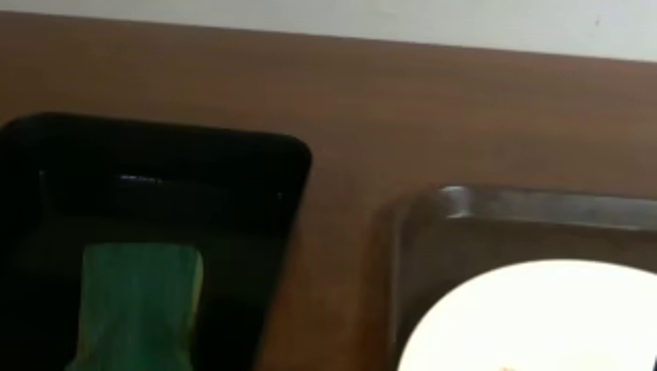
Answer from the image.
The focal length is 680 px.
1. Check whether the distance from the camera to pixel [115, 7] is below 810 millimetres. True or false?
true
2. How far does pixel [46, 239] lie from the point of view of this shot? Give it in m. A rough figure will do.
0.38 metres
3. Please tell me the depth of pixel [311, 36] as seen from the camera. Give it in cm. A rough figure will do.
63 centimetres
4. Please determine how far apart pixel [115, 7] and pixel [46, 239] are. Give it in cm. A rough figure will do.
34 centimetres
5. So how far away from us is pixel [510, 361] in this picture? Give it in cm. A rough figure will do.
31 centimetres
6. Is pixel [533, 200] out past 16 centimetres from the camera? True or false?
true
